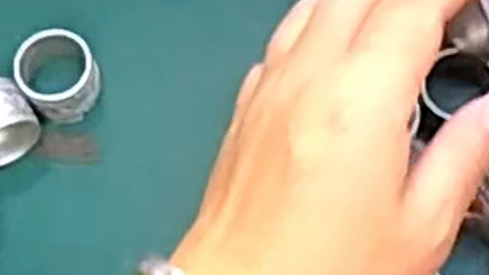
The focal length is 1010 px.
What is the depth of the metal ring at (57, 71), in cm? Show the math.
Edges: (57, 28), (58, 125)
Actual size ≈ 3.4 cm
Apparent size = √((58 - 57)² + (125 - 28)²) = 97 px
Distance = focal length × actual size / apparent size = 1010 × 3.4 / 97 = 35.4 cm
